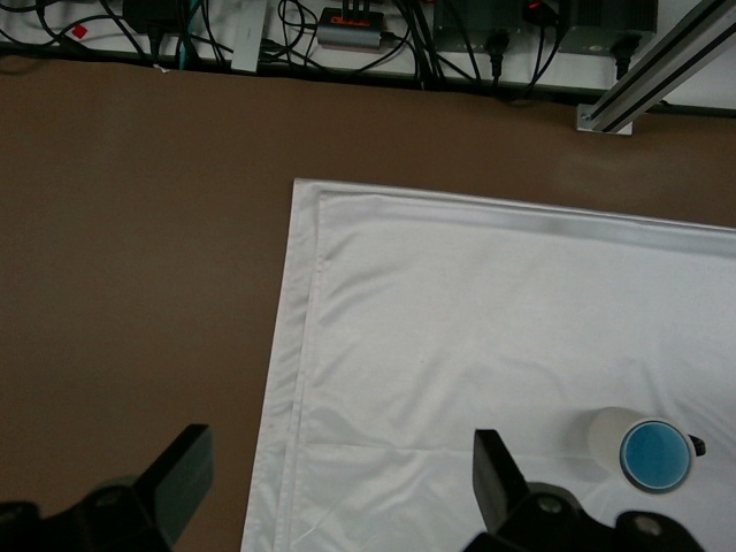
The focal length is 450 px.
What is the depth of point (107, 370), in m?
0.630
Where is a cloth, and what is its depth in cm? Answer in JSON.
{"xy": [441, 315], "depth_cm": 62.8}
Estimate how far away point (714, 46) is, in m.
0.415
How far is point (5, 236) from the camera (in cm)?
64.9
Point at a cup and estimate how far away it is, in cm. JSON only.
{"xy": [639, 447], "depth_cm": 53.9}
